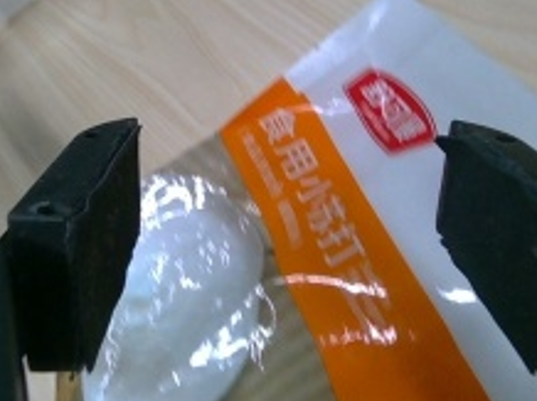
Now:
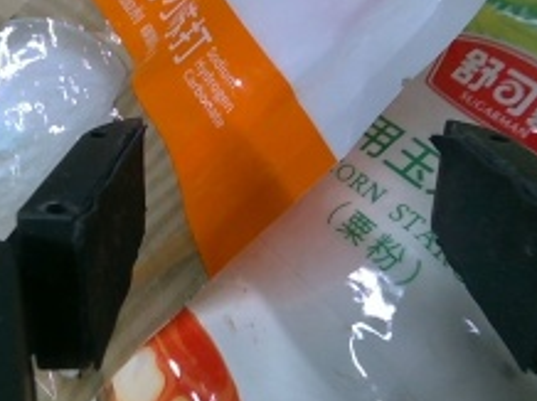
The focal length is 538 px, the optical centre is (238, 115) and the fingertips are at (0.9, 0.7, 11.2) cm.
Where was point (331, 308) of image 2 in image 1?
out of view
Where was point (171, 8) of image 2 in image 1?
[308, 190]
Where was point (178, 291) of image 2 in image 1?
out of view
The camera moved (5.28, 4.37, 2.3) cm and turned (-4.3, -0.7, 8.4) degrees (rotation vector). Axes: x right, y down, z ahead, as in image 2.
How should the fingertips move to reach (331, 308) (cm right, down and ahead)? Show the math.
Same point in image 1: out of view, so can't triangulate
Estimated depth ~ 10.6 cm
Right of the camera = (x - centre x) * depth / focal length = (331 - 238) * 10.6 / 538 = 1.8 cm
Down from the camera = (y - centre y) * depth / focal length = (308 - 115) * 10.6 / 538 = 3.8 cm
Offset = (right, down, depth) - fingertips = (1.8, 3.8, 10.6) - (0.9, 0.7, 11.2) = (0.9, 3.1, -0.6) cm
Between the fingers? no
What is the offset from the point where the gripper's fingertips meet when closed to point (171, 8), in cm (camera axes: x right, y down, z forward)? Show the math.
Same point in image 1: (308, 190)
Lens distortion: small
With the camera's turn undone = (308, 190) rotated by (4.3, 0.7, -8.4) degrees = (321, 138)
Parallax in x = 321 - 171 = 150 px
Pixels from centre = 321 - 238 = 83 px
Depth = (focal length * move right - pixels from centre * move ahead) / parallax = (538 * 5.28 - 83 * 2.3) / 150 = (2840.64 - 190.9) / 150 = 2649.74 / 150 = 17.7 cm
Right of the camera = (x - centre x) * depth / focal length = (171 - 238) * 17.7 / 538 = -2.2 cm
Down from the camera = (y - centre y) * depth / focal length = (8 - 115) * 17.7 / 538 = -3.5 cm
Offset = (right, down, depth) - fingertips = (-2.2, -3.5, 17.7) - (0.9, 0.7, 11.2) = (-3.1, -4.2, 6.5) cm
Between the fingers? no
